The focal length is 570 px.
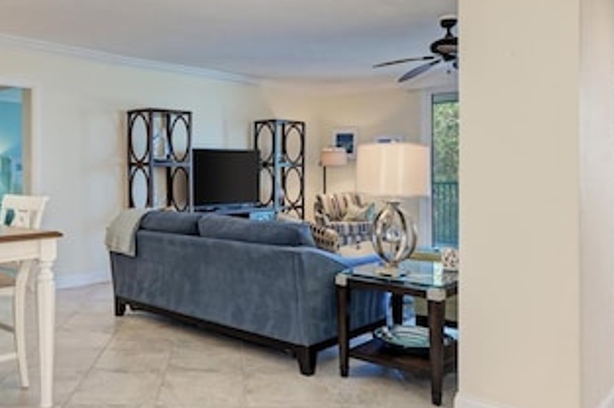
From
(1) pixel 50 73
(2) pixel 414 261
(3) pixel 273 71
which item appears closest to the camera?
(2) pixel 414 261

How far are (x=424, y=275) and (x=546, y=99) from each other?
1261 millimetres

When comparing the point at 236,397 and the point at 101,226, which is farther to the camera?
the point at 101,226

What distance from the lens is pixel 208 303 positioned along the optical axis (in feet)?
12.9

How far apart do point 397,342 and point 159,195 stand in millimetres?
3918

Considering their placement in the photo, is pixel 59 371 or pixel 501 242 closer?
pixel 501 242

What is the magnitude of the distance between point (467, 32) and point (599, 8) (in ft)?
1.83

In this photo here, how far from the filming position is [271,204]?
26.2ft

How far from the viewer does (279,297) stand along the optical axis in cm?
353

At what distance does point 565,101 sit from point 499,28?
43cm

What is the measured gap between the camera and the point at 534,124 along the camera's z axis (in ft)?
8.55

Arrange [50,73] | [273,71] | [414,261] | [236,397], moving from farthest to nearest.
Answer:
[273,71] → [50,73] → [414,261] → [236,397]

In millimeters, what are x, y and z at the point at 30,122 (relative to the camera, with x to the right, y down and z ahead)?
(-2700, -791, 5190)

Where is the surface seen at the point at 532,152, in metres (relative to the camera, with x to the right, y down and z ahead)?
(0.94, -0.23, 2.62)

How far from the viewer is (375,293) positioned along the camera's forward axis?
395cm

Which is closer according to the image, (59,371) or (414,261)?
(59,371)

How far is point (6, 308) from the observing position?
16.2ft

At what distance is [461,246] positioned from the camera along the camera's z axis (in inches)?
111

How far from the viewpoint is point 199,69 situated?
6.87 m

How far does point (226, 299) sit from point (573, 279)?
207 cm

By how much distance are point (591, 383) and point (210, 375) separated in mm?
1891

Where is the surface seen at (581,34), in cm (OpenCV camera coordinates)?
(109, -70, 250)

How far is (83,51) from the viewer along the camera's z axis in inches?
215
